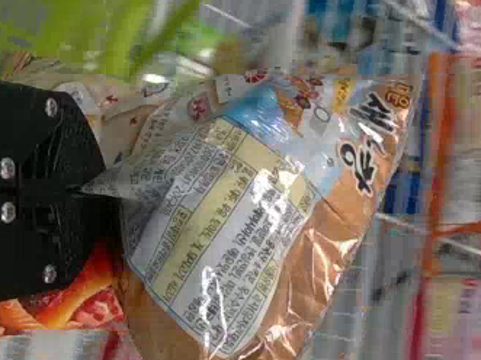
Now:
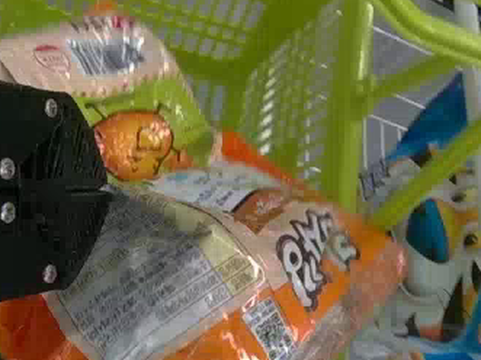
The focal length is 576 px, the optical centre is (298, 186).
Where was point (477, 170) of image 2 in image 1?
[281, 40]
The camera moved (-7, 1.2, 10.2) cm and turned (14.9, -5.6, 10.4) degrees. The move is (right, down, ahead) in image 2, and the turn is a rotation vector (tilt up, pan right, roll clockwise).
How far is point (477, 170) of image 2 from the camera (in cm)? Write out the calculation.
Match in image 1: (281, 40)
Lens distortion: small
With the camera's turn undone = (281, 40) rotated by (-14.9, 5.6, -10.4) degrees = (325, 192)
Disparity in x = 325 - 477 = -152 px
Pixels from centre = 325 - 298 = 27 px
Depth = (focal length × move right - pixels from centre × move ahead) / disparity = (576 × (-7) - 27 × 10.2) / (-152) = (-4032 - 275.4) / (-152) = -4307.4 / (-152) = 28.3 cm
